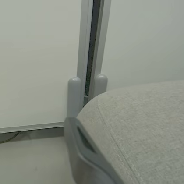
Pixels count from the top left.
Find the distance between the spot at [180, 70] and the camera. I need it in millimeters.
777 millimeters, roughly.

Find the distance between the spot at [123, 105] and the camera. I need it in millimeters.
340 millimeters, roughly.

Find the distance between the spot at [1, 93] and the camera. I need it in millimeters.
600 millimeters, roughly.

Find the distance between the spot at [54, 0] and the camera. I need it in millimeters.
544 millimeters, roughly.

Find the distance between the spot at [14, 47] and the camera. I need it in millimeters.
556 millimeters, roughly.

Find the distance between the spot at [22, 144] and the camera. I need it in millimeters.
715 millimeters, roughly.

